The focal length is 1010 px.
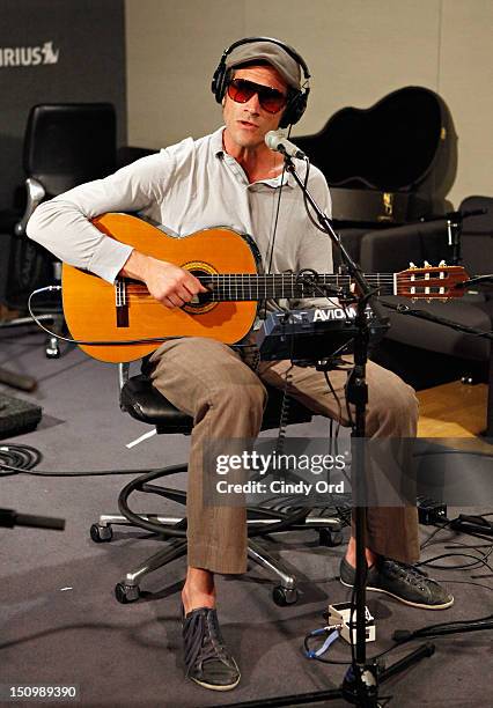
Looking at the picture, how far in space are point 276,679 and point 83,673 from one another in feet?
1.43

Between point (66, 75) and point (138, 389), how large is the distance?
14.7 ft

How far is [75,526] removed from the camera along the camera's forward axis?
10.2 feet

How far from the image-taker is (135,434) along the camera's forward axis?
13.2 feet

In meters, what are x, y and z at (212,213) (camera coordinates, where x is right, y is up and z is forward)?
(-0.09, 0.38, 2.74)

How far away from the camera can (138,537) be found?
303cm

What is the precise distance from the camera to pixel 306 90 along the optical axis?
8.67 ft

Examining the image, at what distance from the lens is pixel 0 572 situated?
278 centimetres

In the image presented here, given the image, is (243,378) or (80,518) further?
(80,518)

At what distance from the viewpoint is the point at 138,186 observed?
8.89 feet

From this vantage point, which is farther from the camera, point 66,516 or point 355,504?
point 66,516

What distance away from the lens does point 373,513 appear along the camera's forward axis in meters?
2.58

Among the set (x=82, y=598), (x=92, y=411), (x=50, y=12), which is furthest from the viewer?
(x=50, y=12)

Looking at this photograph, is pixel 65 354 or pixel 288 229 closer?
pixel 288 229

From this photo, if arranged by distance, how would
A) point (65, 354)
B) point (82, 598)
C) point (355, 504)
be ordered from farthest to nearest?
1. point (65, 354)
2. point (82, 598)
3. point (355, 504)

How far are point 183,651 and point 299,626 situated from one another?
32 centimetres

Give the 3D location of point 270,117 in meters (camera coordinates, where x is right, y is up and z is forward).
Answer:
(0.06, 0.63, 2.68)

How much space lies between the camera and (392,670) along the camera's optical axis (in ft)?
7.40

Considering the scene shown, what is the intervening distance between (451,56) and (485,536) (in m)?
2.94

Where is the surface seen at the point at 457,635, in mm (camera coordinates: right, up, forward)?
(519, -692, 2471)

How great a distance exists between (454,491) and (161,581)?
1.20 m

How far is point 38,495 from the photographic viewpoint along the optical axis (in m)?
3.37

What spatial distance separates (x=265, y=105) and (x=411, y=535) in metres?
1.18
